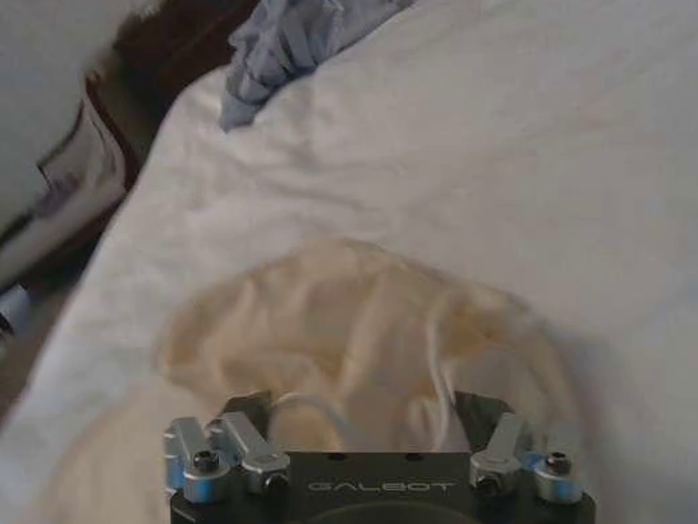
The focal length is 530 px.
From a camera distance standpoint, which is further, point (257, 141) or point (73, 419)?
point (257, 141)

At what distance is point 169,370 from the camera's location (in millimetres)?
291

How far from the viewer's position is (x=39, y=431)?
1.776 ft

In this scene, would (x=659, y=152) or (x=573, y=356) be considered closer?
(x=573, y=356)

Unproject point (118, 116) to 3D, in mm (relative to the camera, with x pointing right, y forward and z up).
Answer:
(-1196, 2730, 756)

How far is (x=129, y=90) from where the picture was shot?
2.887 m

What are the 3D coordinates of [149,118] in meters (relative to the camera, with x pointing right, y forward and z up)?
(-1.144, 3.022, 0.819)

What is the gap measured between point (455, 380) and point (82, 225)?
3194mm

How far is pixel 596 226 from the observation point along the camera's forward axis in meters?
0.312

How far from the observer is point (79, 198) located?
9.872 feet

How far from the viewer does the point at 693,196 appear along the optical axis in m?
0.285

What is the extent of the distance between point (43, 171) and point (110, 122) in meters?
1.087

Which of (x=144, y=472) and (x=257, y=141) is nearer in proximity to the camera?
(x=144, y=472)

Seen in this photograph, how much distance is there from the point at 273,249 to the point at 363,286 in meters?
0.241

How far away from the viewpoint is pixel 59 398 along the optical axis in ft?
1.885

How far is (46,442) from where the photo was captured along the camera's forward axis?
51.2 cm

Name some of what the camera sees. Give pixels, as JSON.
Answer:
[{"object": "cream fabric", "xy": [357, 317]}]

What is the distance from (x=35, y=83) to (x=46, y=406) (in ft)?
10.807
